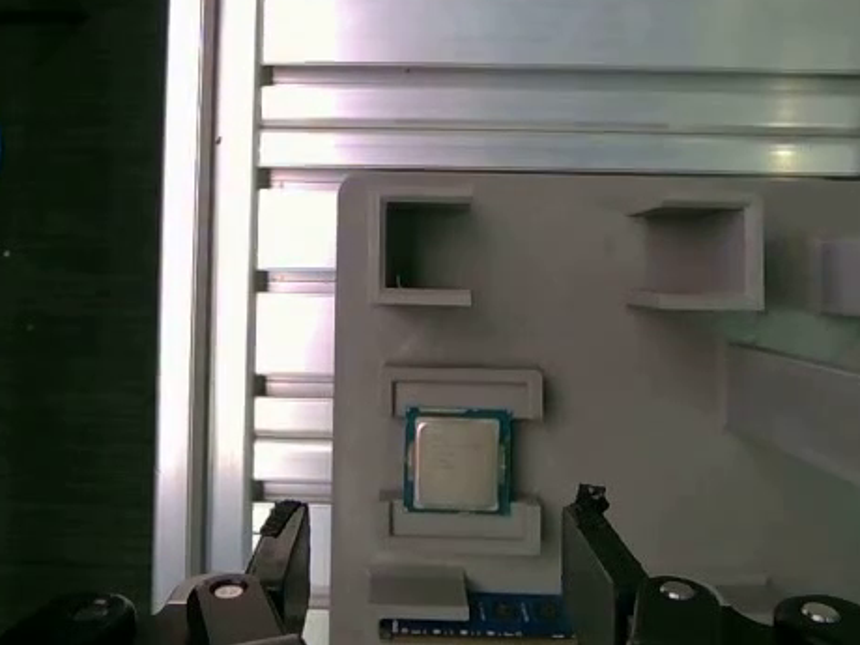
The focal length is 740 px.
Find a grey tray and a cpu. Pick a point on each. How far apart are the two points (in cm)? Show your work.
Grey tray: at (638, 376), depth: about 27.4 cm
Cpu: at (455, 460), depth: about 26.1 cm
Offset in the image plane: about 7.4 cm
Depth offset = 27.4 - 26.1 = 1.3 cm
Distance = sqrt(offset in the image plane^2 + depth offset^2) = sqrt(7.4^2 + 1.3^2) = 7.5 cm
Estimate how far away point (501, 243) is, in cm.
27.8
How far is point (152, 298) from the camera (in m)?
1.156
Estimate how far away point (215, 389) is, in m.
0.286
